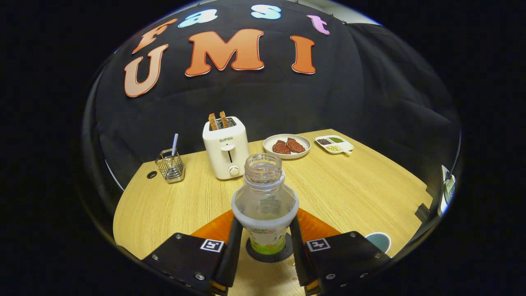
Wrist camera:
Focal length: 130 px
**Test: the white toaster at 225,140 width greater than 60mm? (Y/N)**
Y

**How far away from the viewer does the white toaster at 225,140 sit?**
Somewhere near 330mm.

